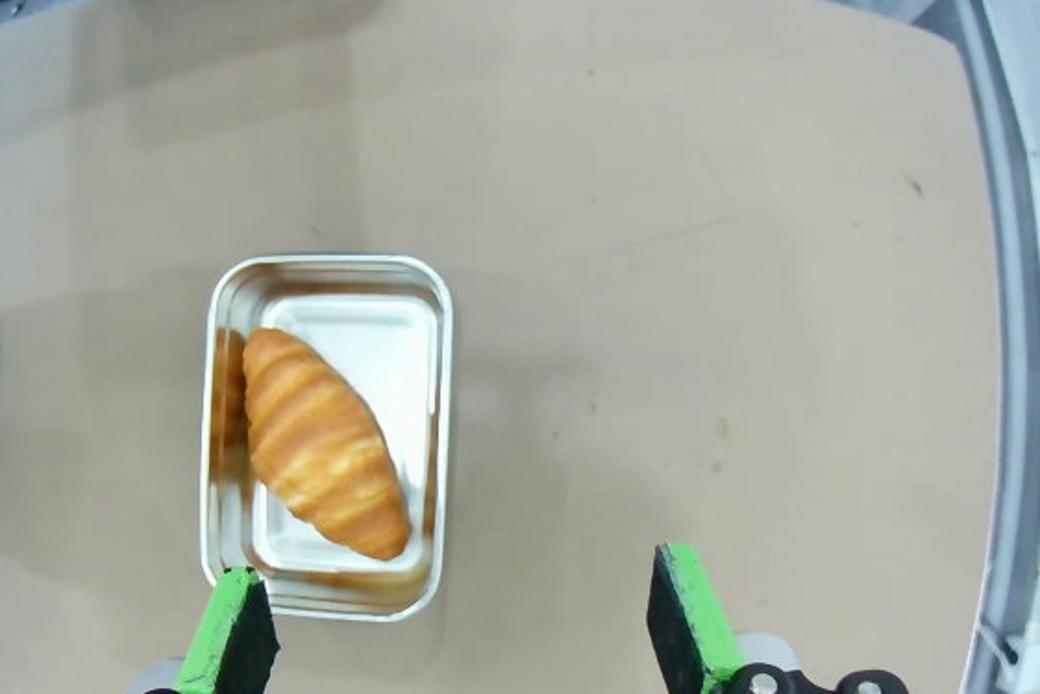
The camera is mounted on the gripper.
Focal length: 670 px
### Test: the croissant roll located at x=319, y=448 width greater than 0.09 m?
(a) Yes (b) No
(b) No

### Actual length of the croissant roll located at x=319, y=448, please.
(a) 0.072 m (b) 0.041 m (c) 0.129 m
(c) 0.129 m

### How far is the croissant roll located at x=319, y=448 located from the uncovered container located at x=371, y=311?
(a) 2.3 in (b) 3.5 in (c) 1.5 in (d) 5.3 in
(b) 3.5 in

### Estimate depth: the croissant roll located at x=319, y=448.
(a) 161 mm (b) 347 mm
(b) 347 mm

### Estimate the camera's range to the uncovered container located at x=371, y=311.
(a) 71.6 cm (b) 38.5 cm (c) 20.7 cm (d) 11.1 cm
(b) 38.5 cm

